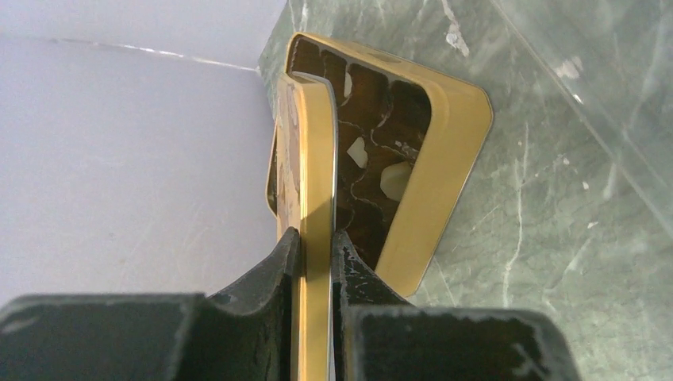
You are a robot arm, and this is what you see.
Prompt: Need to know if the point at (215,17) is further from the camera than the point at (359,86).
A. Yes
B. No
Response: A

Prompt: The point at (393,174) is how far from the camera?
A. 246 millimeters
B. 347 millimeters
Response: A

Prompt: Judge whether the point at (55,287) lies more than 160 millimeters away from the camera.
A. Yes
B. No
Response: A

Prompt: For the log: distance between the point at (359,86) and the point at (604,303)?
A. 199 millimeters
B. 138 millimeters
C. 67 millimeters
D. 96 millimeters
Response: A

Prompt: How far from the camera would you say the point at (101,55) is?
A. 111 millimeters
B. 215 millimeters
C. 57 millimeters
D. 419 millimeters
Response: D

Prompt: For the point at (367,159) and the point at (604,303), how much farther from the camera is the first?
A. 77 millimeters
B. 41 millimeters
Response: A

